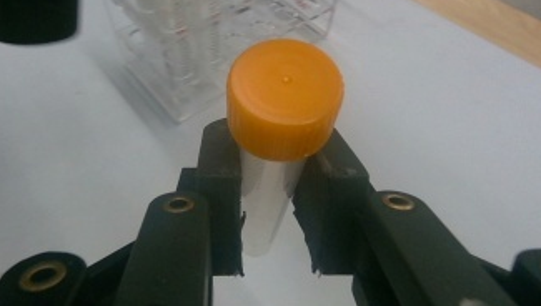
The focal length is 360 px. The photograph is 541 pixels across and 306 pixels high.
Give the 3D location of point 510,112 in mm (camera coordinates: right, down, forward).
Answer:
(176, -30, 281)

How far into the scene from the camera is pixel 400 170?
0.25 metres

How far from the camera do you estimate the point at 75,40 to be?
297mm

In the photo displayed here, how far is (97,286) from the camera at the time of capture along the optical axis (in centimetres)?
6.2

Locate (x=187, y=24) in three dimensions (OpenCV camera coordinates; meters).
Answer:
(-0.049, -0.076, 0.209)

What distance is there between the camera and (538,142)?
0.876 feet

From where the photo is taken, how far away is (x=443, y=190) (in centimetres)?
24.0

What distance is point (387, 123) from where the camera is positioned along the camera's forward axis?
267 mm

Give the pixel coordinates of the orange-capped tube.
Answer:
(280, 128)

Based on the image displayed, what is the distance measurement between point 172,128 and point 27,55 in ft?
0.49

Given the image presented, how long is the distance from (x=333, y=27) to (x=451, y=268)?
0.980 ft

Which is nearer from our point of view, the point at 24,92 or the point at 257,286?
the point at 257,286

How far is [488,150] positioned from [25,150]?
0.32 m

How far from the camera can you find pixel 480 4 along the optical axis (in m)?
0.39

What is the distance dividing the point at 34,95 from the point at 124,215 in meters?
0.13

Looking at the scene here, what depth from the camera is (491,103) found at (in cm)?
28.4

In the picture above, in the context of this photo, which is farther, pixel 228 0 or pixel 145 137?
pixel 145 137

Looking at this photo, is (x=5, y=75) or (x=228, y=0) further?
(x=5, y=75)
